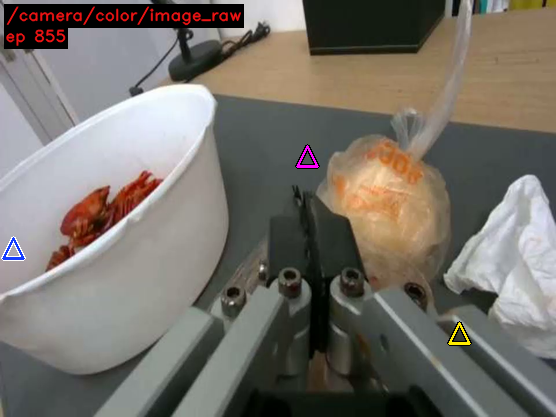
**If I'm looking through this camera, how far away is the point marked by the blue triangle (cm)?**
26.4

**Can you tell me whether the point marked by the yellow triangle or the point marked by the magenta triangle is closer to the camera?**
point marked by the yellow triangle

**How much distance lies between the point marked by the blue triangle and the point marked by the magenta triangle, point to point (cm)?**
30.1

